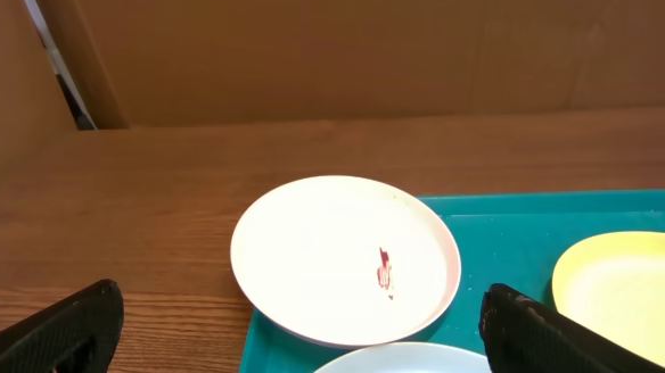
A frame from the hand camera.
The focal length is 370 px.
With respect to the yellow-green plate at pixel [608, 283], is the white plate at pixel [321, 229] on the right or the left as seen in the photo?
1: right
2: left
2
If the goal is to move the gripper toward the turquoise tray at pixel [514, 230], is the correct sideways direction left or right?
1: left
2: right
2
